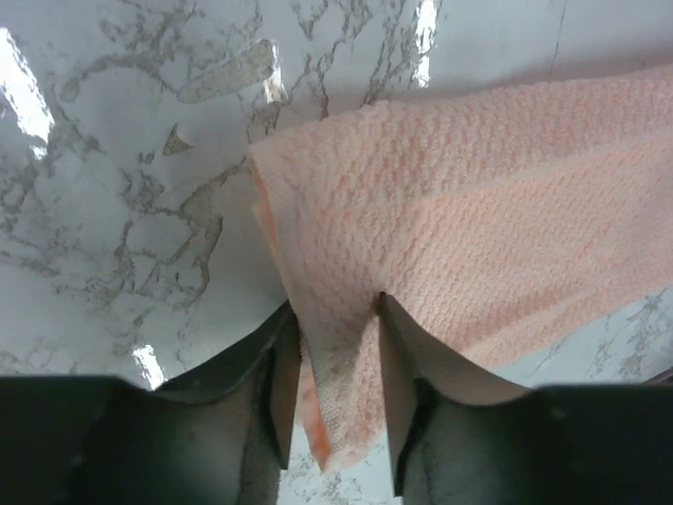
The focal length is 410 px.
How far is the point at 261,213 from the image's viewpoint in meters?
0.11

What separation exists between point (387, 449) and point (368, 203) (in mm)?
175

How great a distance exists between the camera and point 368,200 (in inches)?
4.57

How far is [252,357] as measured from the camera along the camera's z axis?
90 millimetres

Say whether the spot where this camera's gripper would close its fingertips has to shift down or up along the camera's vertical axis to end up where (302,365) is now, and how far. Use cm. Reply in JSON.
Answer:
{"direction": "down", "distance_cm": 2.1}

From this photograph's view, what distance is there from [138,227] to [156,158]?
21mm

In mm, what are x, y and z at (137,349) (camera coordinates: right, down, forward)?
(-67, 31, 133)

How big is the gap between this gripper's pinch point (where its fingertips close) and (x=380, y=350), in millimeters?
22

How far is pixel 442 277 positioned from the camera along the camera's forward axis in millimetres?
154

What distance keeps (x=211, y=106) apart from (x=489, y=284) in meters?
0.12

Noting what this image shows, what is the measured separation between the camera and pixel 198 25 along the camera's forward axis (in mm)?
96

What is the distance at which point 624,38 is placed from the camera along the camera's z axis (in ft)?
0.50

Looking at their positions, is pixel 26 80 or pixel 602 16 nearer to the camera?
pixel 26 80

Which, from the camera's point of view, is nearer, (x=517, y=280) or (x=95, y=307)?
(x=95, y=307)

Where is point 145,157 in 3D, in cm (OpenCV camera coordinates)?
(-5.1, -2.5, 10.6)

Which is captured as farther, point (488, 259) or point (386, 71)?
point (488, 259)

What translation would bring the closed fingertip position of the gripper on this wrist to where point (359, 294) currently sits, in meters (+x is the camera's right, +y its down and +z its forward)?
(0.007, -0.006, -0.014)

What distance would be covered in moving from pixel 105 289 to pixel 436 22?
12.4cm

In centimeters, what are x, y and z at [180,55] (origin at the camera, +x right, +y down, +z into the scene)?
(-3.9, -4.8, 9.8)

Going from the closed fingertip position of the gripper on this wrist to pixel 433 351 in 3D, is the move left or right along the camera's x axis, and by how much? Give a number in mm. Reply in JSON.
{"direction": "right", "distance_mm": 23}

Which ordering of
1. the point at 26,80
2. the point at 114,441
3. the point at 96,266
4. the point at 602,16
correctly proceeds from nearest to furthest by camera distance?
the point at 114,441 → the point at 26,80 → the point at 96,266 → the point at 602,16

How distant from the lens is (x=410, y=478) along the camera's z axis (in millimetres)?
87

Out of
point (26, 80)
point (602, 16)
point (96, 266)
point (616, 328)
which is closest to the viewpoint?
point (26, 80)

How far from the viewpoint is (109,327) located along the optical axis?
0.412 feet

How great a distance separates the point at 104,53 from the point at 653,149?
198mm

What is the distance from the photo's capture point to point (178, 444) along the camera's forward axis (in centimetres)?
5.0

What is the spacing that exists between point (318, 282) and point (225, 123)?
0.05 meters
